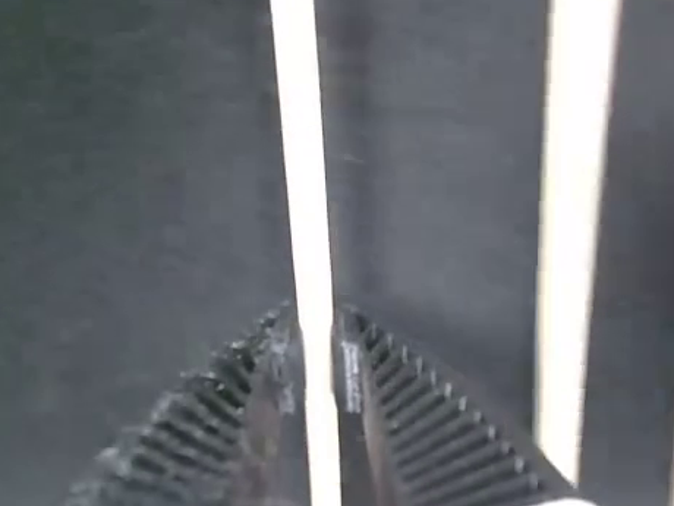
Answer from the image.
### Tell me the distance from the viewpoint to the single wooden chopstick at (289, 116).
roughly 4.9 in

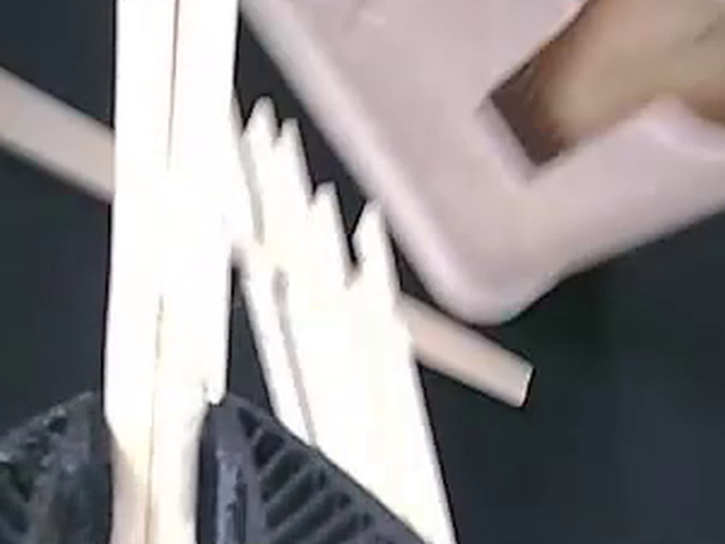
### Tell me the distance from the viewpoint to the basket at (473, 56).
roughly 9.9 in

